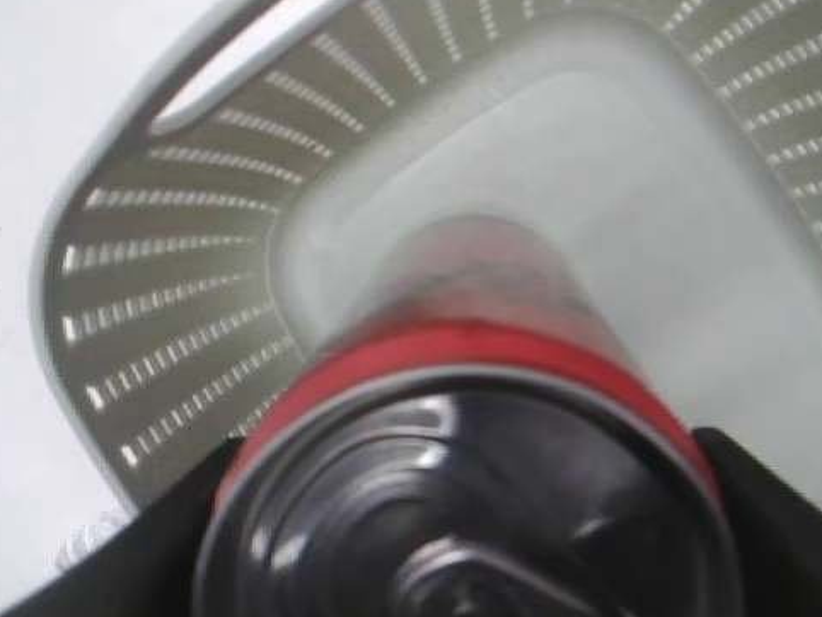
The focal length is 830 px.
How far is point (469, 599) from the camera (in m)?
0.081
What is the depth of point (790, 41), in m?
0.183
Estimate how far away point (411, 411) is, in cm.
8.3
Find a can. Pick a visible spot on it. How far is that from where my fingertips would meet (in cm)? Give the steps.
Where the fingertips would meet: pixel (474, 505), depth ≈ 12.1 cm
Can: pixel (466, 565), depth ≈ 8.0 cm
Forward = object depth − fingertip depth = 8.0 − 12.1 = -4.1 cm
Right of the fingertips ≈ 0.0 cm
Down from the fingertips ≈ -0.3 cm
Total distance = √(forward² + right² + down²) = √((-4.1)² + 0.0² + (-0.3)²) = 4.1 cm
